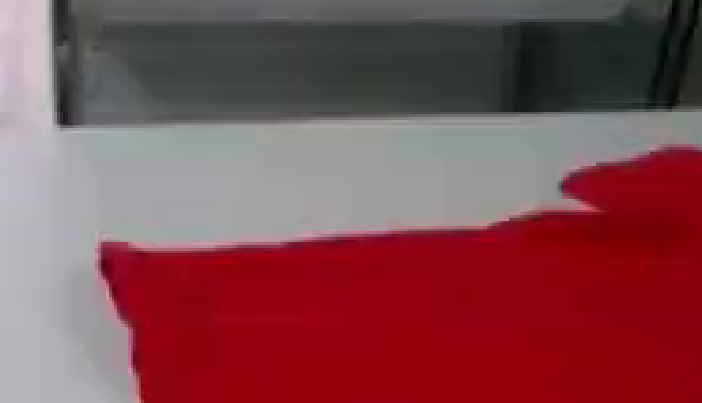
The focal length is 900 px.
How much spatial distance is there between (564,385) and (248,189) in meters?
0.254

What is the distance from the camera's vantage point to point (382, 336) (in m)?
0.437

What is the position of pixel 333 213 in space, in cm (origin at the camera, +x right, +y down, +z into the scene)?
(-1.3, 0.8, 57.0)

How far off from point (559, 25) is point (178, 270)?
1.463m

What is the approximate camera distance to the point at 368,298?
1.536 feet

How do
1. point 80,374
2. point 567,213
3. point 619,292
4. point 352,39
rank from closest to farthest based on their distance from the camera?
point 80,374 < point 619,292 < point 567,213 < point 352,39

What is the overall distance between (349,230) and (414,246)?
4.6cm

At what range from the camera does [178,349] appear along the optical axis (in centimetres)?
40.6

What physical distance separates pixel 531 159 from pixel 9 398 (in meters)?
0.441

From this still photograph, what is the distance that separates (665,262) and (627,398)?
14.9 centimetres

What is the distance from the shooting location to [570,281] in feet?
1.675

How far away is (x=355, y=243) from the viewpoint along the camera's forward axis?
523 millimetres

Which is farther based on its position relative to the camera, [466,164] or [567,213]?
[466,164]

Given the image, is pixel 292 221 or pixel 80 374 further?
pixel 292 221

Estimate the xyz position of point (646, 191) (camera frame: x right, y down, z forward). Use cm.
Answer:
(19.4, -0.6, 63.7)

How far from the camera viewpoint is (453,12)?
4.881 ft

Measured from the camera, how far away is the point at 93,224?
1.722 ft

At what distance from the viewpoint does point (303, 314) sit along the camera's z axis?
0.447 m

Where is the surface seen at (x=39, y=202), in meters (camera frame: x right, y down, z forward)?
(-0.196, 0.001, 0.544)

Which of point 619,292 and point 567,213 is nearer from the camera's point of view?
point 619,292

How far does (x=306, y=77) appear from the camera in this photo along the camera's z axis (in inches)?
71.17

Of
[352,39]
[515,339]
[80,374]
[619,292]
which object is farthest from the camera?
[352,39]

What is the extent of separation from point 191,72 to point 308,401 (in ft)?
4.679
